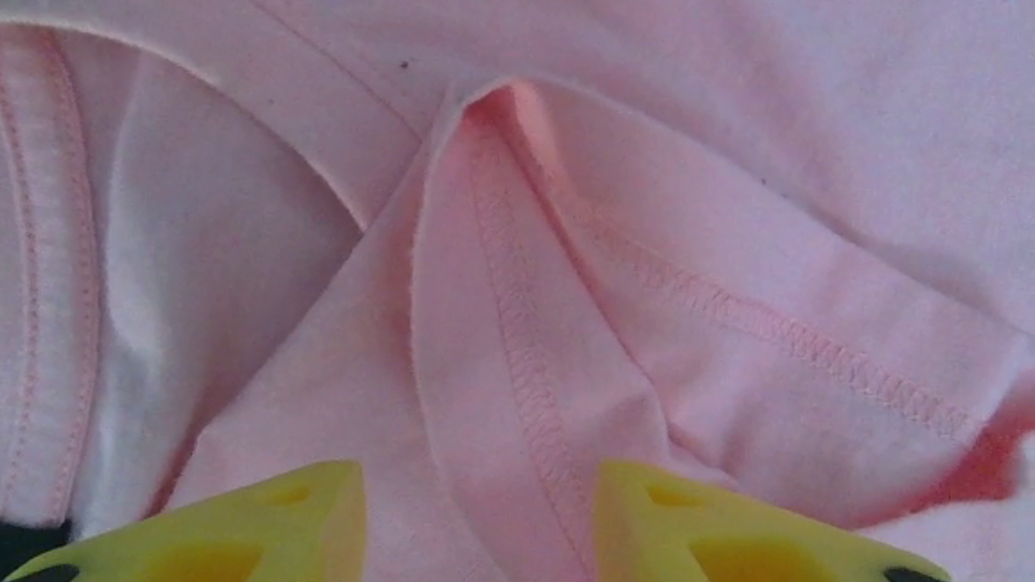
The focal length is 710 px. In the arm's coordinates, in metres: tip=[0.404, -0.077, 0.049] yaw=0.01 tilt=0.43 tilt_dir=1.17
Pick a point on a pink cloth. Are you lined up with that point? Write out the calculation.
Pink cloth: at (486, 148)
Where the gripper would land: (450, 432)
Offset right in the picture ≈ 0.006 m
Offset up in the picture ≈ 0.048 m
Picture right, in the arm's axes = (cos(yaw), sin(yaw)) = (cos(0.01), sin(0.01)) = (1.000, 0.010)
Picture up, in the arm's axes = (-sin(yaw), cos(yaw)) = (-0.010, 1.000)
Move = offset right * picture right + offset up * picture up = 0.006 * (1.000, 0.010) + 0.048 * (-0.010, 1.000) = (0.006, 0.048) m
Target = tip + move = (0.404, -0.077) + (0.006, 0.048) = (0.410, -0.029) m
Distance to move = sqrt(0.006^2 + 0.048^2) = 0.048 m
Lined up (within 0.02 m)? 0.048 >= 0.02, so no
